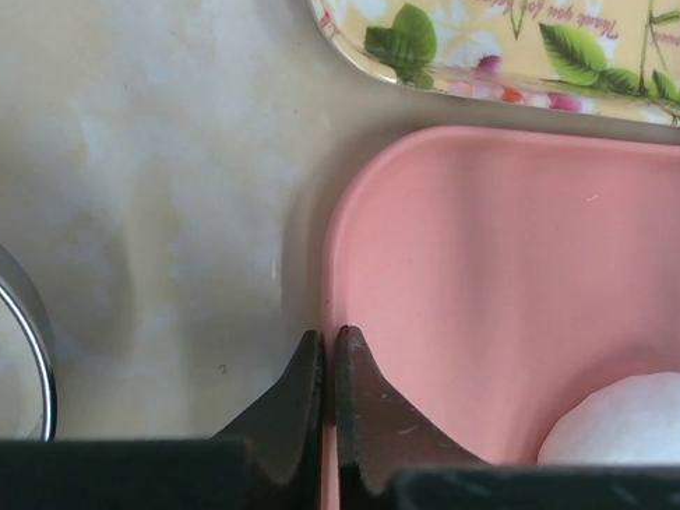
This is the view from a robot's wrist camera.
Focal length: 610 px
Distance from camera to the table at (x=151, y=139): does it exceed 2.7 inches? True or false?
true

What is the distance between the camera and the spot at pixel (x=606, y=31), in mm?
176 millimeters

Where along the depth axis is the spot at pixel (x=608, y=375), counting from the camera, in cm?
18.7 centimeters

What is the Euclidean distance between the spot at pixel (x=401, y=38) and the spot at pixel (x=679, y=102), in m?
0.095 meters

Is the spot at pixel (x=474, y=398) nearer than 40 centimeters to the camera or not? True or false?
true

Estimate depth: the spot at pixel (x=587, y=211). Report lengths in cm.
17.8 centimeters

